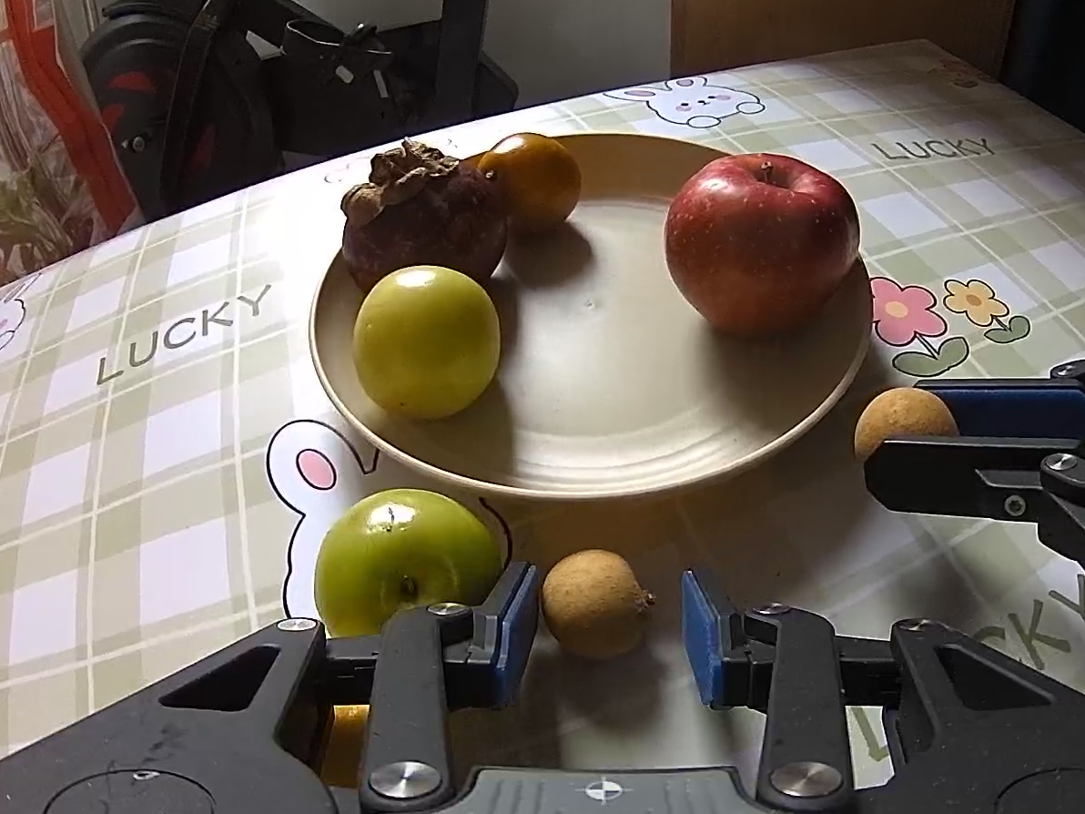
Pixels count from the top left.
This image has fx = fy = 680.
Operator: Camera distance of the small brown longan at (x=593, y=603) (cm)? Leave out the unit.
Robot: 14.8
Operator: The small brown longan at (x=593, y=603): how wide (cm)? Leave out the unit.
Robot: 2.4
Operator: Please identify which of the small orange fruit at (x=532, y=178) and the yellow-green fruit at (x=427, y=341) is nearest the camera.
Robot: yellow-green fruit
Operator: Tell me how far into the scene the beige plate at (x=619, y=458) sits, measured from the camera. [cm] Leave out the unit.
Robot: 20.6
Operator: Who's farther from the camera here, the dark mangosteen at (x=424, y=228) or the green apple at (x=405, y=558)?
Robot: dark mangosteen
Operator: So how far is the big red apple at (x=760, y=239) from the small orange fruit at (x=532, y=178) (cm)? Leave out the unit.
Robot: 10.4
